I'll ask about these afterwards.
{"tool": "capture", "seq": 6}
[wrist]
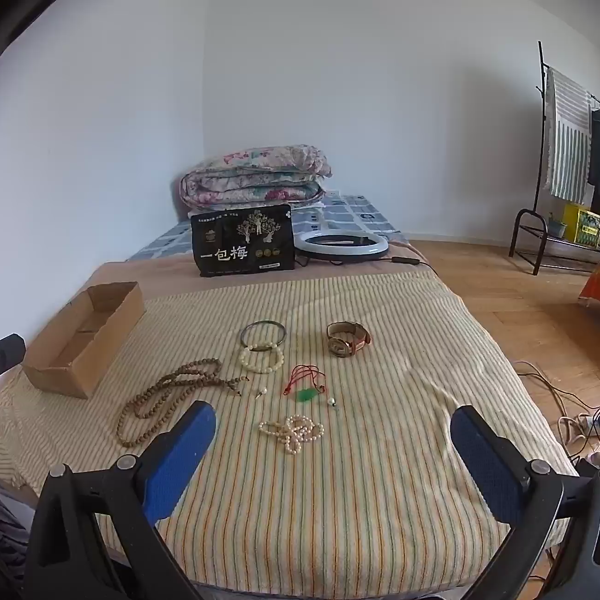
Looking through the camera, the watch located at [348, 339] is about 41 centimeters away.
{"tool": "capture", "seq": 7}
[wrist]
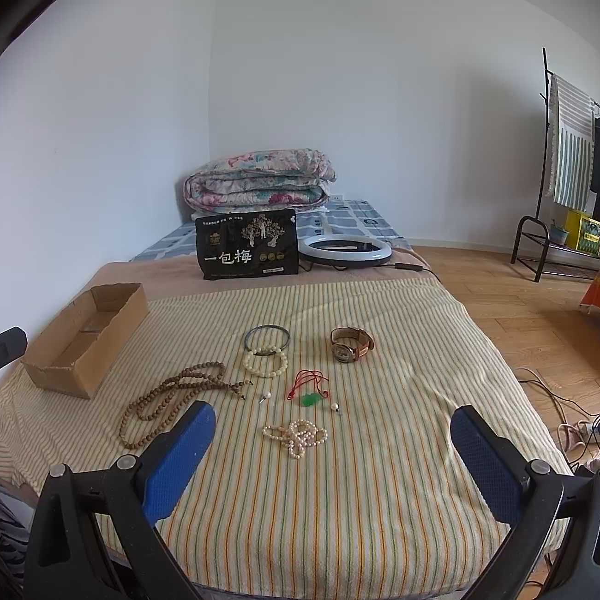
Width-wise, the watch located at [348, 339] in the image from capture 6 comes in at 6 centimeters.
